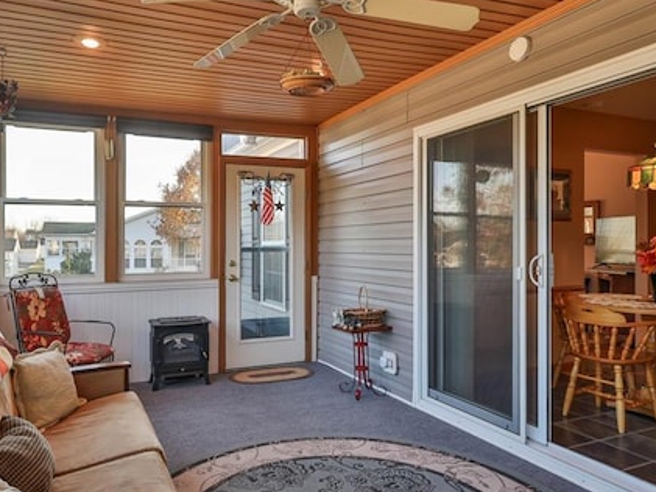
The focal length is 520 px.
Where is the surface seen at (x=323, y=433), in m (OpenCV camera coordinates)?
(-0.04, 1.25, 3.45)

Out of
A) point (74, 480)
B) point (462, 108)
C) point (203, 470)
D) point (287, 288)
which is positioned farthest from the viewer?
point (287, 288)

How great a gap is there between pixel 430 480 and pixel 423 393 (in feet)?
4.11

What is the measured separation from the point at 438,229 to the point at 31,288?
3.26 m

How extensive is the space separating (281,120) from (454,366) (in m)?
3.03

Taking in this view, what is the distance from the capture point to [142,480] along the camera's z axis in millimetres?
1848

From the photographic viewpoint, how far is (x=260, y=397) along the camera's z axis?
4.25 m

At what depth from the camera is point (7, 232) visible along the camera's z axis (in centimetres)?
435

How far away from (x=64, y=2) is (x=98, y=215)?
2.43 m

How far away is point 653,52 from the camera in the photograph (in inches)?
99.1

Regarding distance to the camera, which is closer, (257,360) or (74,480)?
(74,480)

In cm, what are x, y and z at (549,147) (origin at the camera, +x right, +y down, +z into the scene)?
(126, -57, 309)

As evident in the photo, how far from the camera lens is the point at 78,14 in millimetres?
2752

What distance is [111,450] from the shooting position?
2.10 m

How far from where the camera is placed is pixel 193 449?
10.3 ft

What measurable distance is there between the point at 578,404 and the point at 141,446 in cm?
336

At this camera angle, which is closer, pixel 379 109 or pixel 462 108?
pixel 462 108

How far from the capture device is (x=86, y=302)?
4548 millimetres

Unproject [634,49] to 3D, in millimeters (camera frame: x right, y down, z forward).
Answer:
(1452, -940, 2604)

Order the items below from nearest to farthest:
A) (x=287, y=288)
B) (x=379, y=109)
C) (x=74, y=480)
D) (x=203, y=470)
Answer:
(x=74, y=480) → (x=203, y=470) → (x=379, y=109) → (x=287, y=288)

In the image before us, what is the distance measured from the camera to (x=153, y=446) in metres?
2.19

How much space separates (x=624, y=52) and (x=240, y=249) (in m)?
3.66

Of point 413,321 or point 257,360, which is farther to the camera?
point 257,360
